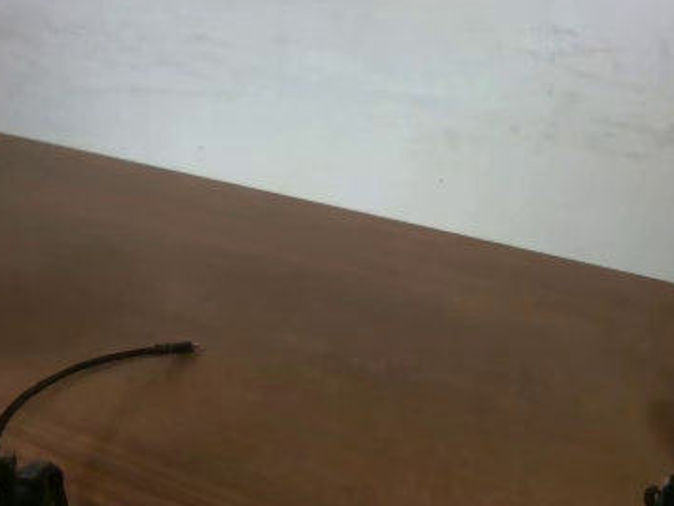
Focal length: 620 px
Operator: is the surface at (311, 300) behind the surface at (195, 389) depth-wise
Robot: Yes
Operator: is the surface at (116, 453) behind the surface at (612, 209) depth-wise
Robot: No
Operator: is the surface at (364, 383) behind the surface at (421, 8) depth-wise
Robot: No
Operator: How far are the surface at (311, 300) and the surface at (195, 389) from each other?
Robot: ~5.3 inches
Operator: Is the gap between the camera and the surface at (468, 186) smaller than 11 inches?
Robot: No
